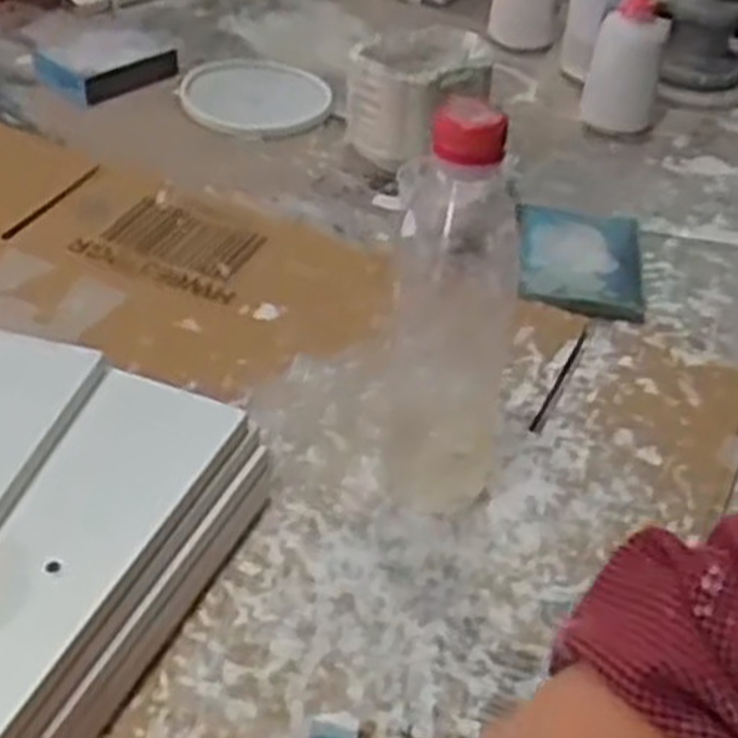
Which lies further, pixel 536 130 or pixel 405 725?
pixel 536 130

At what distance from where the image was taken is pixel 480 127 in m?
0.478

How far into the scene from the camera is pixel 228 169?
933 mm

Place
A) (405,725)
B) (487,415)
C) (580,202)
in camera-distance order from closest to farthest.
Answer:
(405,725) → (487,415) → (580,202)

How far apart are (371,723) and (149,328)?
308 mm

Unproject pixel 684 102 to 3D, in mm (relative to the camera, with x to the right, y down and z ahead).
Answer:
(290, -245, 1022)

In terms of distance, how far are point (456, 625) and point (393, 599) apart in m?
0.034

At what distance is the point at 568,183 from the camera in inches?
36.17

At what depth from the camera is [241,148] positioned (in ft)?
3.014

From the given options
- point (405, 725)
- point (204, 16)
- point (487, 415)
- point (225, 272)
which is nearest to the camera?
point (405, 725)

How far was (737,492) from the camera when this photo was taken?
2.068ft

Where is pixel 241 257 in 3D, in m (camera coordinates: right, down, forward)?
(-0.086, -0.075, 0.768)

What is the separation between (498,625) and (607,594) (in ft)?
0.575

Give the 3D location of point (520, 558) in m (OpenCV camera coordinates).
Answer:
(0.079, 0.099, 0.583)

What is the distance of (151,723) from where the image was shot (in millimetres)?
498

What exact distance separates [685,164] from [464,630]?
0.564 metres

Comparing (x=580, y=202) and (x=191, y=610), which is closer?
(x=191, y=610)

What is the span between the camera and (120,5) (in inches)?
42.52

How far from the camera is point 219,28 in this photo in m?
1.118

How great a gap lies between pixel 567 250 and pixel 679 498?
0.843 ft

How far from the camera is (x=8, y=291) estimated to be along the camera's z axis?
72.5cm

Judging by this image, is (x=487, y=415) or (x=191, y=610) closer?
(x=191, y=610)

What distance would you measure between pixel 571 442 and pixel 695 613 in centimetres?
30.6
